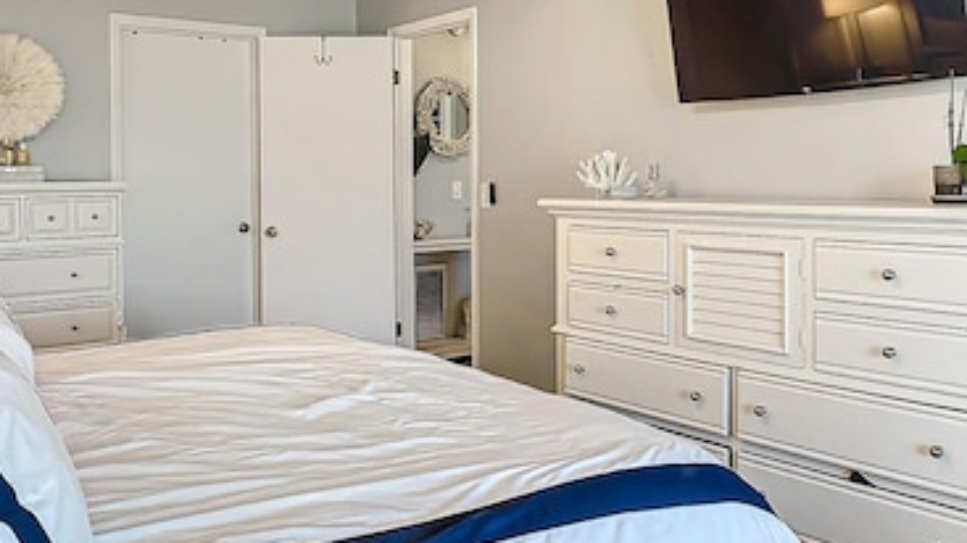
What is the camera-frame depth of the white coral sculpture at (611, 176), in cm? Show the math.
Edge pixels: (574, 173), (641, 173)
Physical span across the view ≈ 24.7 cm
Span in the image = 641 − 574 = 67 px
Focal length ≈ 940 px
Distance from the camera = focal length × physical span ÷ span in the image = 940 × 24.7 ÷ 67 = 346.5 cm
